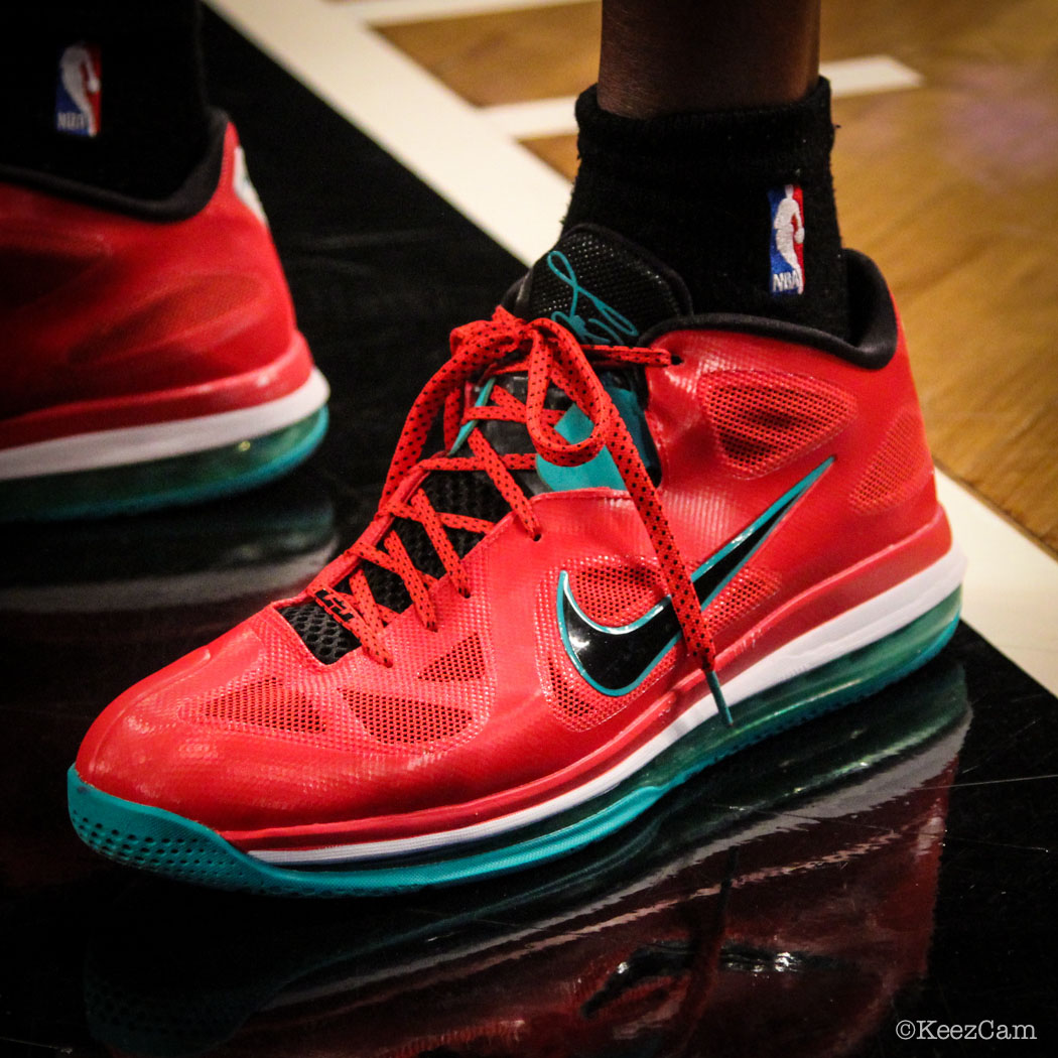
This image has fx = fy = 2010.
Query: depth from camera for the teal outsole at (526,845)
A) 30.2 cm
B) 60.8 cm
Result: B
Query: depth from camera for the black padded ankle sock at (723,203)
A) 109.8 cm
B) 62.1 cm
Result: B
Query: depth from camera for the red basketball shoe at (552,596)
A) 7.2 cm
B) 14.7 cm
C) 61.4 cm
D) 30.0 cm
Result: C
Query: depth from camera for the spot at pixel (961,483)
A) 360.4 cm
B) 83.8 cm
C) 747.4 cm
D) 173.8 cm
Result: B
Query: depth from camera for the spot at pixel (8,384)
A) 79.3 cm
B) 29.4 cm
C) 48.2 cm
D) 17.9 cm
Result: A
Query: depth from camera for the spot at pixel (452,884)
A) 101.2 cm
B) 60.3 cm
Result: B
